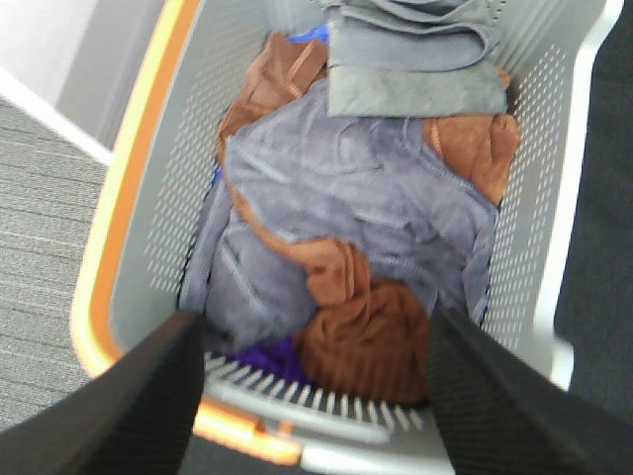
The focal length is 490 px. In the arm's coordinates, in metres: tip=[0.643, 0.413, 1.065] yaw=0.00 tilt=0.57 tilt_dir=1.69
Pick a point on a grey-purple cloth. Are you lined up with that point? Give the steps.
Grey-purple cloth: pixel (346, 198)
Spot straight below the gripper: (332, 325)
Error right in the image: about 0.011 m
Error up in the image: about 0.107 m
Image right, in the arm's axes = (cos(yaw), sin(yaw)) = (cos(0.00), sin(0.00)) = (1.000, 0.000)
Image up, in the arm's axes = (-sin(yaw), cos(yaw)) = (0.000, 1.000)
Move = error right * image right + error up * image up = 0.011 * (1.000, 0.000) + 0.107 * (0.000, 1.000) = (0.011, 0.107) m
Target = tip + move = (0.643, 0.413) + (0.011, 0.107) = (0.654, 0.520) m
Length of the move = sqrt(0.011^2 + 0.107^2) = 0.108 m
Lined up (within 0.02 m)? 0.108 >= 0.02, so no
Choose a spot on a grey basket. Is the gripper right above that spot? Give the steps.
Grey basket: pixel (564, 198)
Spot straight below the gripper: (332, 325)
Error right in the image: about 0.140 m
Error up in the image: about 0.078 m
Image right, in the arm's axes = (cos(yaw), sin(yaw)) = (cos(0.00), sin(0.00)) = (1.000, 0.000)
Image up, in the arm's axes = (-sin(yaw), cos(yaw)) = (0.000, 1.000)
Move = error right * image right + error up * image up = 0.140 * (1.000, 0.000) + 0.078 * (0.000, 1.000) = (0.140, 0.078) m
Target = tip + move = (0.643, 0.413) + (0.140, 0.078) = (0.783, 0.491) m
Length of the move = sqrt(0.140^2 + 0.078^2) = 0.160 m
Lined up (within 0.02 m)? 0.160 >= 0.02, so no
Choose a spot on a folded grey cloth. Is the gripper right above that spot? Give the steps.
Folded grey cloth: pixel (415, 59)
Spot straight below the gripper: (332, 325)
Error right in the image: about 0.073 m
Error up in the image: about 0.233 m
Image right, in the arm's axes = (cos(yaw), sin(yaw)) = (cos(0.00), sin(0.00)) = (1.000, 0.000)
Image up, in the arm's axes = (-sin(yaw), cos(yaw)) = (0.000, 1.000)
Move = error right * image right + error up * image up = 0.073 * (1.000, 0.000) + 0.233 * (0.000, 1.000) = (0.073, 0.233) m
Target = tip + move = (0.643, 0.413) + (0.073, 0.233) = (0.716, 0.646) m
Length of the move = sqrt(0.073^2 + 0.233^2) = 0.244 m
Lined up (within 0.02 m)? 0.244 >= 0.02, so no
